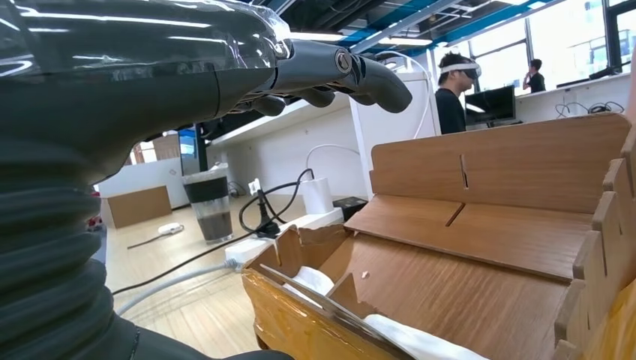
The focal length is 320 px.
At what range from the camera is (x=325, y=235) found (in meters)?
0.293
